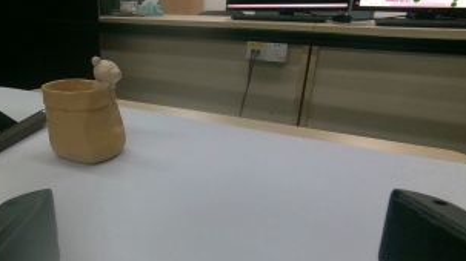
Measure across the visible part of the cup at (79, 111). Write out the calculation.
Physical span ≈ 7.3 cm
Edges: (46, 114), (117, 108)
Apparent span = √((117 - 46)² + (114 - 108)²) = 71 px
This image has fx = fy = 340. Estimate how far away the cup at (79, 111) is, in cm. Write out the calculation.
Depth = focal length × physical span / apparent span = 340 × 7.3 / 71 = 35.0 cm
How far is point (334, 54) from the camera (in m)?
1.350
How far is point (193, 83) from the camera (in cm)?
161.7
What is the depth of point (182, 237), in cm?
25.6
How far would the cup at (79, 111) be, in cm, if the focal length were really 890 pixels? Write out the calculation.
Depth = focal length × physical span / apparent span = 890 × 7.3 / 71 = 91.5 cm
